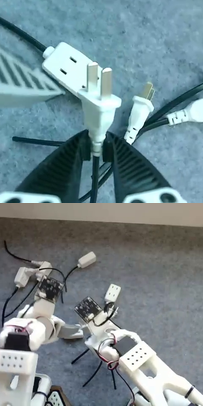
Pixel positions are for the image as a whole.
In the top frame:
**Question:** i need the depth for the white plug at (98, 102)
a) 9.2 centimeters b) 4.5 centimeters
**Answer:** a

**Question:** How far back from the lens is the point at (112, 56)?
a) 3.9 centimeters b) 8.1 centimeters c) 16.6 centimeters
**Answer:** c

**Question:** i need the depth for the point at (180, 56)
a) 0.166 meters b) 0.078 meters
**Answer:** a

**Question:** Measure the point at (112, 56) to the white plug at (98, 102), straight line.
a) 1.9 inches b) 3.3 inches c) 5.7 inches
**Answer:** b

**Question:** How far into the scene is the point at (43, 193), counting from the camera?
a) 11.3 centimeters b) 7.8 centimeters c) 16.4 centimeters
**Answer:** b

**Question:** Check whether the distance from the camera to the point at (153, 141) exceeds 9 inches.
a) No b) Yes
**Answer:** a

